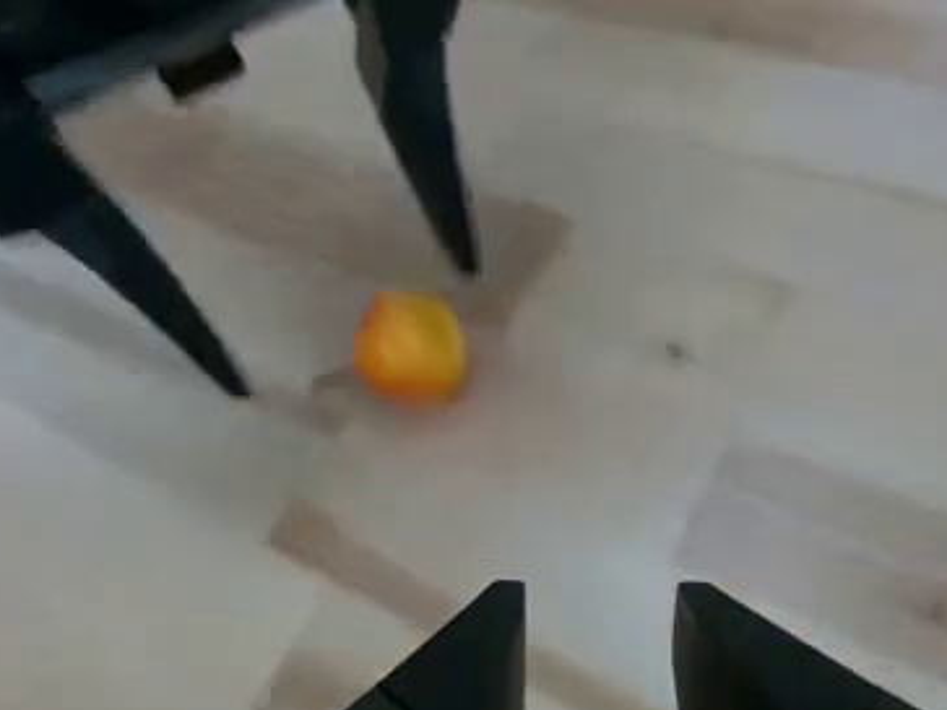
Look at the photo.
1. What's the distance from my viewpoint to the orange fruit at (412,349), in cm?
Roughly 22.1 cm
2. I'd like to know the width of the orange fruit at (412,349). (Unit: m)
Roughly 0.030 m
